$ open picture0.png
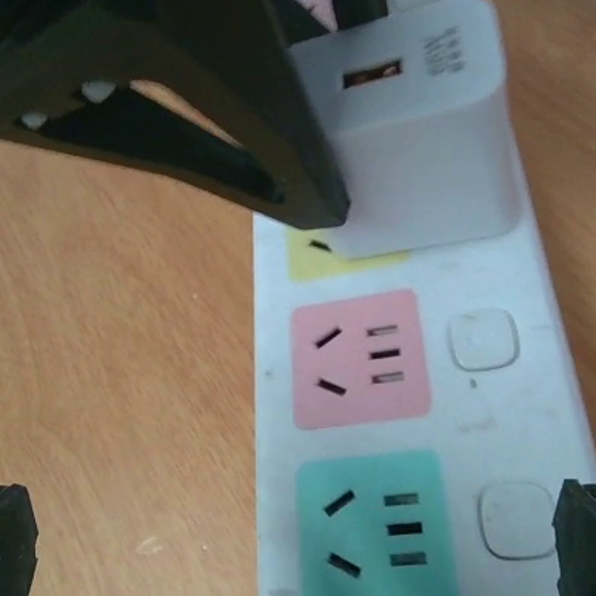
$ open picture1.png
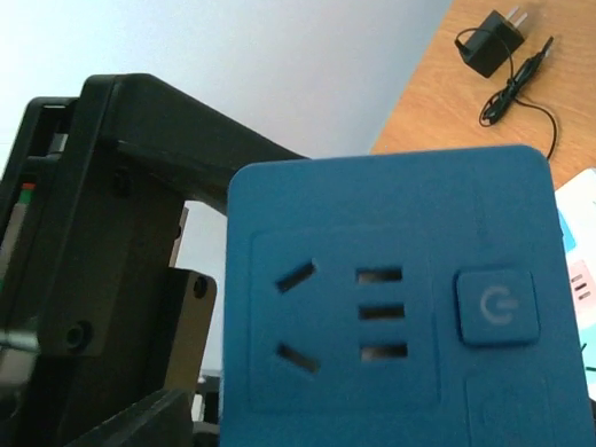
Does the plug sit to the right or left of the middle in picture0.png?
right

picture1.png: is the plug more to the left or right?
right

